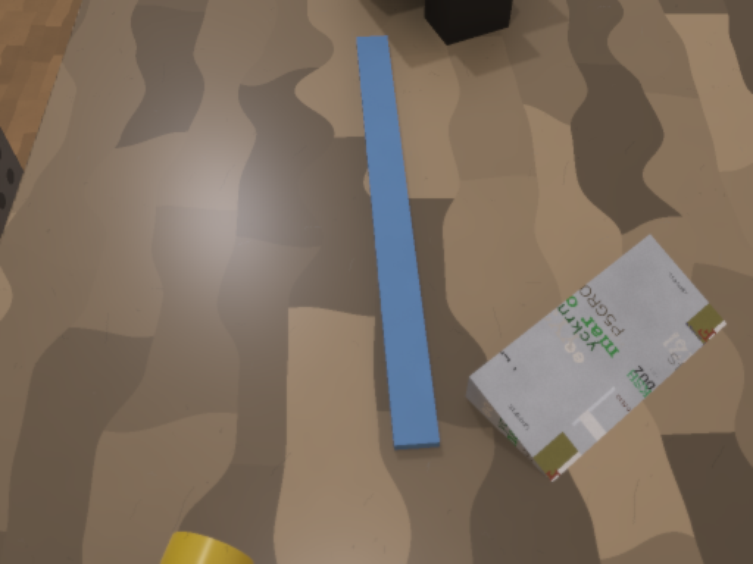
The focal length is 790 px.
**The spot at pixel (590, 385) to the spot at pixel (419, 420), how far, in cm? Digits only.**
7

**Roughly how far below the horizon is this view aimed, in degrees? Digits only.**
54

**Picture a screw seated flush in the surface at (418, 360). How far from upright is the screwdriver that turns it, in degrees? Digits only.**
0

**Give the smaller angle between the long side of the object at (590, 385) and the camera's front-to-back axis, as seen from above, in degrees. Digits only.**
50

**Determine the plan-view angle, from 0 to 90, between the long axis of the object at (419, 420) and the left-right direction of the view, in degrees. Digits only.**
86

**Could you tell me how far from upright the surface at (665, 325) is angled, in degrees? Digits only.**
70

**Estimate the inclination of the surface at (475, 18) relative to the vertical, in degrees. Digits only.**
0

